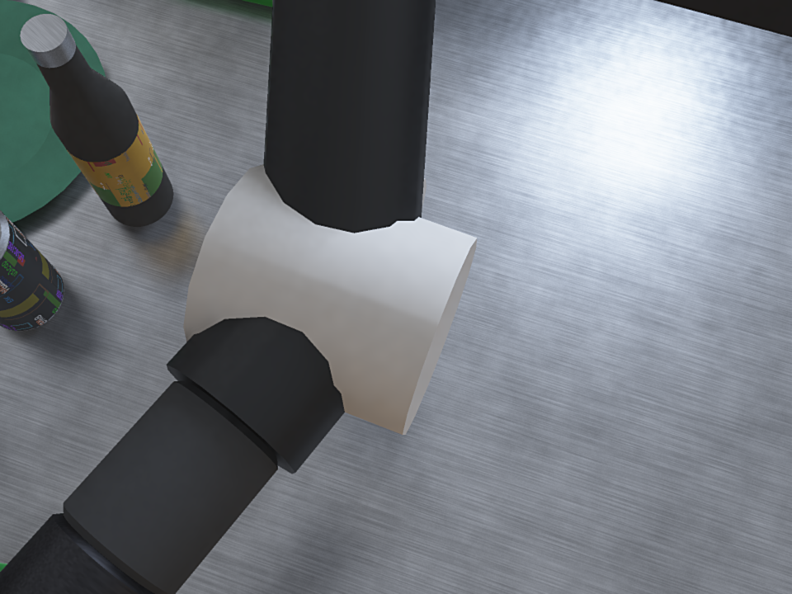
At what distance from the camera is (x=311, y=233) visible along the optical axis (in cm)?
34.4

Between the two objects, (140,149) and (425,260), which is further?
(140,149)

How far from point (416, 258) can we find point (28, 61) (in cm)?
63.4

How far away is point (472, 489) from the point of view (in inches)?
27.04

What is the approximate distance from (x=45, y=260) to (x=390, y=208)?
1.506 ft

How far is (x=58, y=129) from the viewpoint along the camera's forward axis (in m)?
0.634

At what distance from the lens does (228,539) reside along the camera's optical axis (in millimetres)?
672

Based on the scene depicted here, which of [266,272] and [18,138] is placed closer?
[266,272]

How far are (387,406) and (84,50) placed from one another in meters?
0.618

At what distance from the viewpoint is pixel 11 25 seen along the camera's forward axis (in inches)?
32.59

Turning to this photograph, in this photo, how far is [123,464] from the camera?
12.93 inches

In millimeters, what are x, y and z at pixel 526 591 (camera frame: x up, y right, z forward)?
(-225, 100, 660)

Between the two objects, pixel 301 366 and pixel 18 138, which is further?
pixel 18 138

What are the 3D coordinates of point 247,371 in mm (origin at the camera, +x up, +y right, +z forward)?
(-29, -58, 333)

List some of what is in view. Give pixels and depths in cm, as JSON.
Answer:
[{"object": "bottle", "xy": [98, 127], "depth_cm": 62.8}]

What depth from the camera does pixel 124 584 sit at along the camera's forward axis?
1.031 feet

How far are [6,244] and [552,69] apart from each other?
0.510 metres

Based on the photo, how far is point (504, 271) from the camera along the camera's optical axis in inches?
29.66
